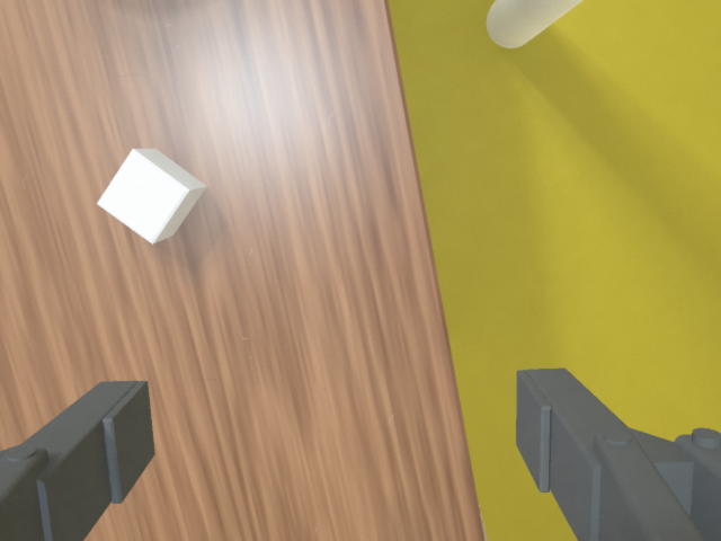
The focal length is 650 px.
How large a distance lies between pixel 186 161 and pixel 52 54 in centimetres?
7.9

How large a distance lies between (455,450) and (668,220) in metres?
1.030

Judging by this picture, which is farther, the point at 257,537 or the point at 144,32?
the point at 257,537

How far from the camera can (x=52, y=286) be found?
33.0 cm

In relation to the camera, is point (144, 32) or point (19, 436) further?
point (19, 436)

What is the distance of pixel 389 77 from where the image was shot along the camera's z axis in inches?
11.93

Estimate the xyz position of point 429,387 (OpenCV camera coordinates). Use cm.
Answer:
(3.5, 5.9, 33.1)

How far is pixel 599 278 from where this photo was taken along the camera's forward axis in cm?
123.3

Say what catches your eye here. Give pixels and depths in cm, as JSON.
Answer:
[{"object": "cube", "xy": [151, 194], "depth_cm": 28.8}]

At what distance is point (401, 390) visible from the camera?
332 mm

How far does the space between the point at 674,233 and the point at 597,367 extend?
290mm

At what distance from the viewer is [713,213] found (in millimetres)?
1200

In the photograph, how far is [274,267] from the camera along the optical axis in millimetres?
323

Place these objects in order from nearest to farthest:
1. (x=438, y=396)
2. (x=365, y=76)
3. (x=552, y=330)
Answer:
(x=365, y=76), (x=438, y=396), (x=552, y=330)

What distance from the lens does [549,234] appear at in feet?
4.008

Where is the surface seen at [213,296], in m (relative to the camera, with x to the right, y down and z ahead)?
(-0.074, 0.013, 0.327)

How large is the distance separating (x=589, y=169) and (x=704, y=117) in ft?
0.713

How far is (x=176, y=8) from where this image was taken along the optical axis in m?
0.302
